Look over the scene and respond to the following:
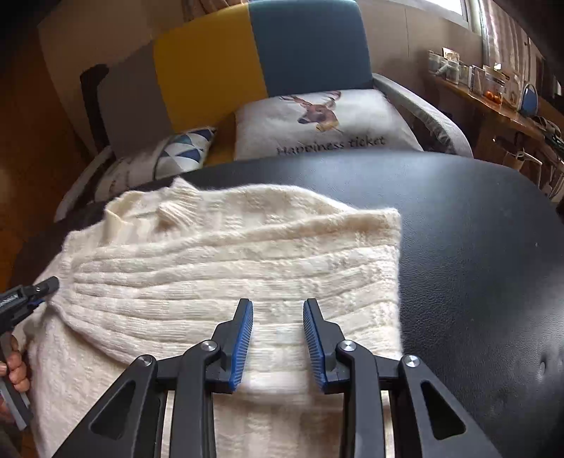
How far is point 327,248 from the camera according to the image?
0.154m

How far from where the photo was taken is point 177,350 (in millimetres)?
127

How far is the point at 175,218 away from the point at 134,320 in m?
0.110

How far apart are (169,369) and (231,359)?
26mm

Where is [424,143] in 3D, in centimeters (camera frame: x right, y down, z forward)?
(39.1, -27.2, 42.9)

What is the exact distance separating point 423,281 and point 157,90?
946mm

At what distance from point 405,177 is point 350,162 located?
0.230 feet

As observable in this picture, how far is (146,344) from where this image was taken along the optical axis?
130 millimetres

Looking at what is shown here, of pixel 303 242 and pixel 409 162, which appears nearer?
pixel 303 242

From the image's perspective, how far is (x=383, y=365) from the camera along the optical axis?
7.0 centimetres

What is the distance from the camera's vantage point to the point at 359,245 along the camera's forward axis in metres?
0.149

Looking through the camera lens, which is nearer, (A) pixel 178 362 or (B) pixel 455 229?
(A) pixel 178 362

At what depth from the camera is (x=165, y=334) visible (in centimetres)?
13.4

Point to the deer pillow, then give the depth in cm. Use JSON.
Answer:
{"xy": [317, 120], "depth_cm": 48.6}

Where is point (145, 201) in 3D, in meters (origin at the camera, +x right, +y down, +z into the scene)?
(-0.179, -0.061, 0.251)

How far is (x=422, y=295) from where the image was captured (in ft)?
0.450

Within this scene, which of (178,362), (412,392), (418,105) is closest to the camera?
(412,392)

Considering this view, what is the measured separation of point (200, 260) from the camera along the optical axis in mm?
167
